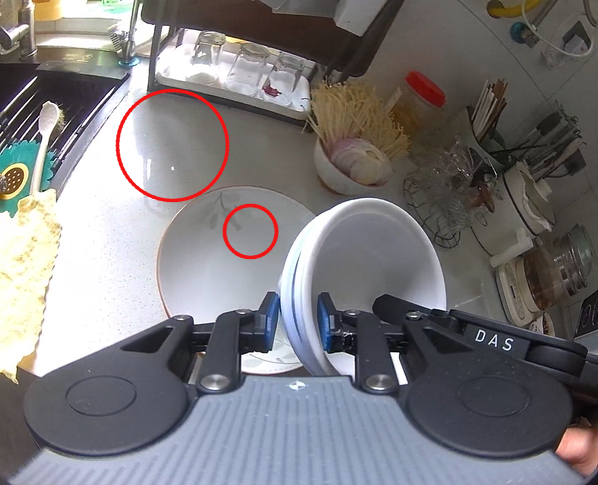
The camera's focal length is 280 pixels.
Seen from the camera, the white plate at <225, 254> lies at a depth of 29 cm.
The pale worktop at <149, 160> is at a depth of 31 cm.
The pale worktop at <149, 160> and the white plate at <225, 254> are 16 cm apart.
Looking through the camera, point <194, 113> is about 38 cm away.
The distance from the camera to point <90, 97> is 36 cm.
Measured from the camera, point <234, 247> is 29 cm away.
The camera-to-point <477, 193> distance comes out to 38 cm.
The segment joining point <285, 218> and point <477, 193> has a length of 31 cm.
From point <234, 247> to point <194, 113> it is 23 cm.
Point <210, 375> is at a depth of 6 cm.
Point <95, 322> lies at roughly 21 cm from the camera.
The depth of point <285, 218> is 31 cm.
